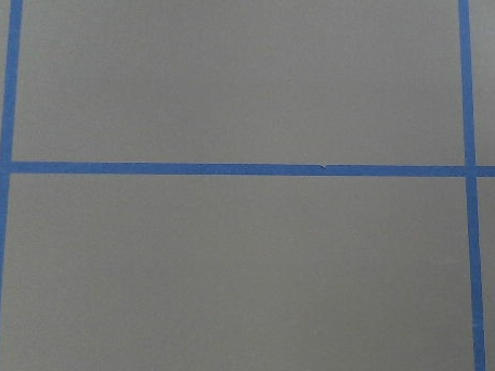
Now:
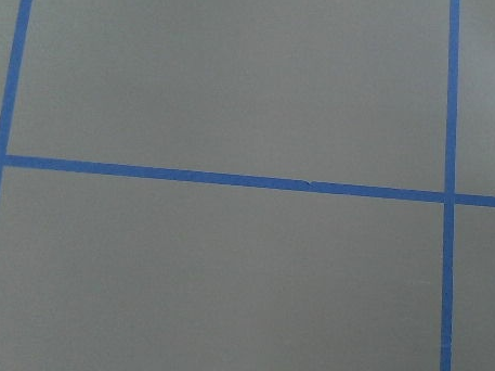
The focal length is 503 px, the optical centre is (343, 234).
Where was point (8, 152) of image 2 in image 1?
[13, 158]
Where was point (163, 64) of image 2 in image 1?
[162, 55]
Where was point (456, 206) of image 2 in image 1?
[479, 179]
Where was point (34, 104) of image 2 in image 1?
[34, 107]
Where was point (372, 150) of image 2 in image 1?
[386, 127]
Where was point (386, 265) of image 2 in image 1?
[409, 246]
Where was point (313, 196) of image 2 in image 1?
[329, 180]
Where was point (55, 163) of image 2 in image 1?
[62, 166]
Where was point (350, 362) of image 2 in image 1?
[380, 349]
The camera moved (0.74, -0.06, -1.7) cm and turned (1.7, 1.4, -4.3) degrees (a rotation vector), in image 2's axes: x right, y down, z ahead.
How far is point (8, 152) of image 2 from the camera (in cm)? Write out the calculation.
Same point in image 1: (13, 158)
Lens distortion: small
Corrected for the turn = (13, 158) rotated by (-1.7, -1.4, 4.3) degrees = (3, 147)
Disparity in x = 3 − 8 = -5 px, too small to triangulate
Estimated depth ≈ 43.9 cm
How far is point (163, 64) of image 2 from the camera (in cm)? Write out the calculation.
Same point in image 1: (162, 55)
Lens distortion: small
Corrected for the turn = (162, 55) rotated by (-1.7, -1.4, 4.3) degrees = (163, 57)
Disparity in y = 57 − 64 = -7 px, too small to triangulate
Estimated depth ≈ 46.6 cm
